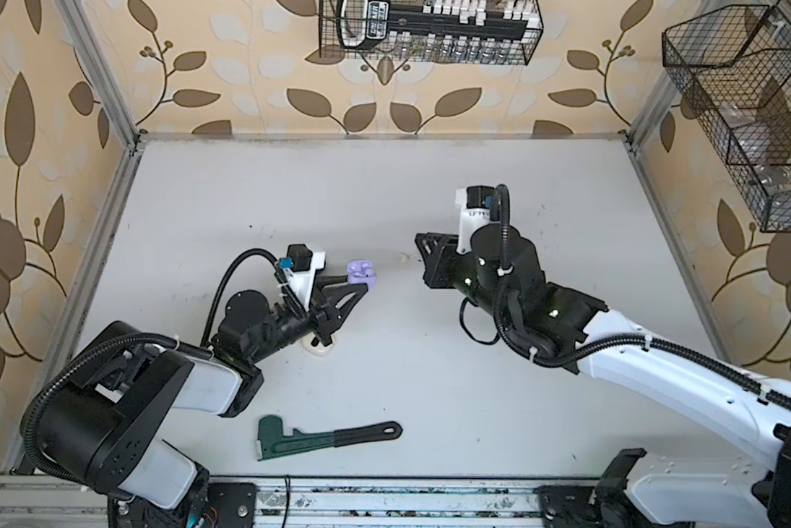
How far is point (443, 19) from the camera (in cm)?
84.7
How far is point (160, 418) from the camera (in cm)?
48.6
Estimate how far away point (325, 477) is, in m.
0.786
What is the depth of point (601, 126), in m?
1.244
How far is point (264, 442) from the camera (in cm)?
79.9
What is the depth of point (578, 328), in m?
0.563
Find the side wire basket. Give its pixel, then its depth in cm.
(769, 101), 82.7 cm
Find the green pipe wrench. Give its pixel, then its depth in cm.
(270, 443), 80.0 cm
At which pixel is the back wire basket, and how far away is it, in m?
(423, 2), 0.826 m
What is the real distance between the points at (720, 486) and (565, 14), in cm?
80.4
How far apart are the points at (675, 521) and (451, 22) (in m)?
0.714
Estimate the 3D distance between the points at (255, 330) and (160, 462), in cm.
17.9
